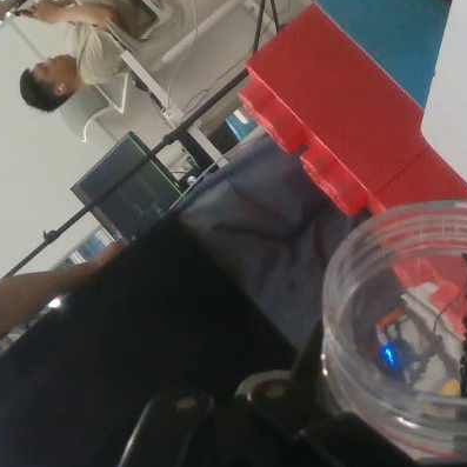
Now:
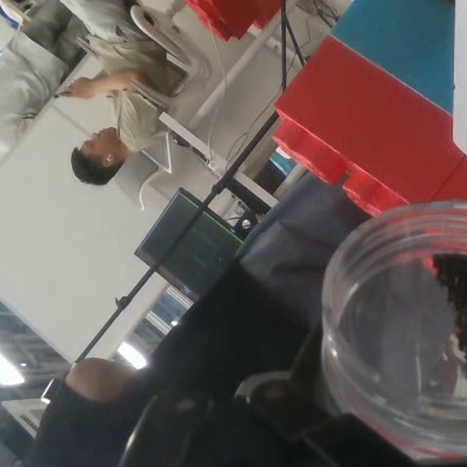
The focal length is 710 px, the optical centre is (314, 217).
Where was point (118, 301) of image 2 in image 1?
[46, 234]
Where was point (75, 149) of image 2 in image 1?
[27, 71]
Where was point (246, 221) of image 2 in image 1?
[192, 177]
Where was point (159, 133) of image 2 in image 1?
[120, 73]
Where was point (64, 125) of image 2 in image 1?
[18, 43]
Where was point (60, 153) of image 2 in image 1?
[10, 72]
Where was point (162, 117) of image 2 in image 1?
[125, 55]
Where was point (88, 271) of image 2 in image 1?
[19, 198]
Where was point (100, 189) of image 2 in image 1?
[44, 116]
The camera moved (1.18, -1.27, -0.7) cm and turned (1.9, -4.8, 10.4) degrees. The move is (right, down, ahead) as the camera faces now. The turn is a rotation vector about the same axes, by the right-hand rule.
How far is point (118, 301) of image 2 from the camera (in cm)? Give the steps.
Same point in image 1: (46, 234)
Lens distortion: small
Corrected for the turn = (46, 234) rotated by (-1.9, 4.8, -10.4) degrees = (120, 298)
Disparity in y = 298 - 301 = -3 px, too small to triangulate
Depth by eye: about 241.5 cm
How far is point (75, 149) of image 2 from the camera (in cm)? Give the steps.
Same point in image 1: (27, 71)
Lens distortion: small
Corrected for the turn = (27, 71) rotated by (-1.9, 4.8, -10.4) degrees = (77, 146)
Disparity in y = 146 - 149 = -3 px, too small to triangulate
Depth by eye: about 285.7 cm
